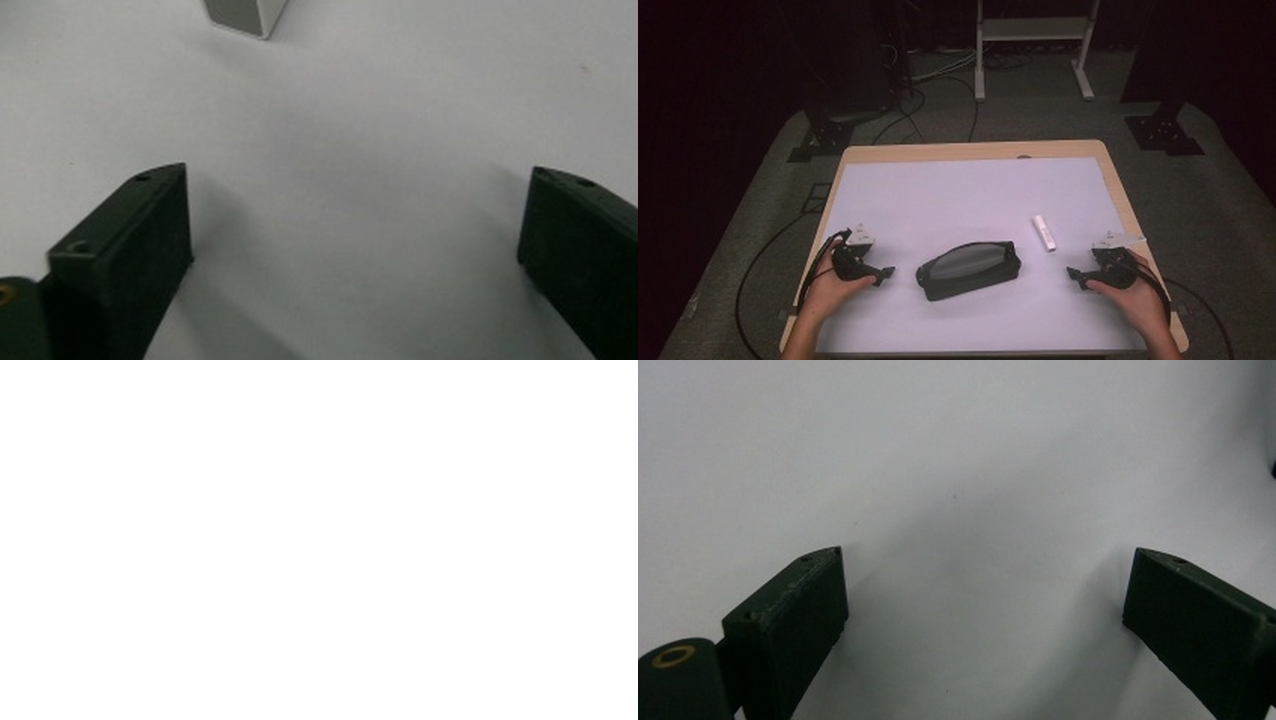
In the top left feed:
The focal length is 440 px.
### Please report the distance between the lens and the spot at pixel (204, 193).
0.109 meters or so.

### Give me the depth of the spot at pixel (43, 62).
About 0.123 meters from the camera.

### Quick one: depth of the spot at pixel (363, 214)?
It's 0.107 meters away.

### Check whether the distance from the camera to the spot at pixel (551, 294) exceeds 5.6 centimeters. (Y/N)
Y

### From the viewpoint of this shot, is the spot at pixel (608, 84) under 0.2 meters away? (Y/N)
Y

